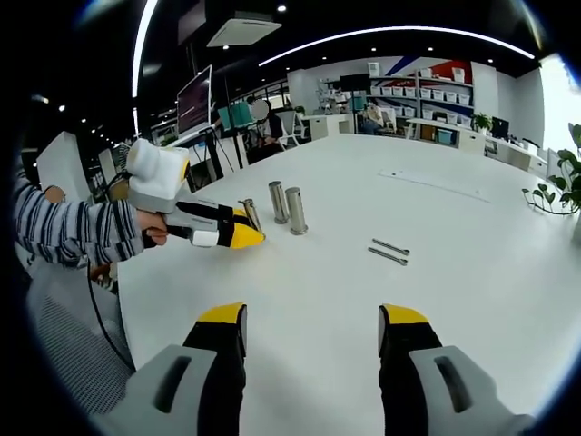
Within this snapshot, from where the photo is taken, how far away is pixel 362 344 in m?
0.131

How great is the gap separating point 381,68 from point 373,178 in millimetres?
5593

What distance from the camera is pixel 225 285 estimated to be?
0.206m

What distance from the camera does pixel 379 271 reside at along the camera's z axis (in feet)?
0.642

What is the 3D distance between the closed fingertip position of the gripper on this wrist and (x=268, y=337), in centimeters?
5.8

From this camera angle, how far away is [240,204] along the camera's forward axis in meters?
0.387

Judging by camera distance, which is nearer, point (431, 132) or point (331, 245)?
point (331, 245)

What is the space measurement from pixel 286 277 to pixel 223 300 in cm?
7.6

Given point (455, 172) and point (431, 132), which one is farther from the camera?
point (431, 132)

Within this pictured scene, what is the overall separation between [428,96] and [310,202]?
16.499 ft

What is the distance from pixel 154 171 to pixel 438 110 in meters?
5.225

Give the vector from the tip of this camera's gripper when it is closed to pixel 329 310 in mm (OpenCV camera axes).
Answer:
(22, 21, 41)

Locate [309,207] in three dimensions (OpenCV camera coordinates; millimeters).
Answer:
(12, -26, 336)

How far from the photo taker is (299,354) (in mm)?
132

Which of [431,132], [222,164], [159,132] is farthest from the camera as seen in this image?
[159,132]

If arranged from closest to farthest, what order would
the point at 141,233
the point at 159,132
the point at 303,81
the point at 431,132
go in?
the point at 141,233
the point at 431,132
the point at 159,132
the point at 303,81

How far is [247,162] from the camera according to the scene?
2.108m

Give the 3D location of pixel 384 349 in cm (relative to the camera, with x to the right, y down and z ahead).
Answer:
(3.9, 6.1, 7.1)

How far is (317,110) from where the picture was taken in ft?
15.579

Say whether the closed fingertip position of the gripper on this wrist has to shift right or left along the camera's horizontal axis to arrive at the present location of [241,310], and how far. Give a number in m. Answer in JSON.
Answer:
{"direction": "left", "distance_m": 0.037}

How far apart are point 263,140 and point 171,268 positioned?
237.7cm

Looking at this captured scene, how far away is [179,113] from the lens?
661 millimetres

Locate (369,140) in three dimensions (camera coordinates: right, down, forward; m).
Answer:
(0.320, -0.386, 0.811)

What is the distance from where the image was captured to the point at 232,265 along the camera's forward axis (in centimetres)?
23.4

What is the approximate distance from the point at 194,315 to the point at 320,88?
19.871 ft

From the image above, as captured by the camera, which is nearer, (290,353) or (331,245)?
(290,353)

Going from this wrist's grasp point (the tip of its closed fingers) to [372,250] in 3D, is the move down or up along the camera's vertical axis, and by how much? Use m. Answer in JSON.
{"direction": "up", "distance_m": 0.028}
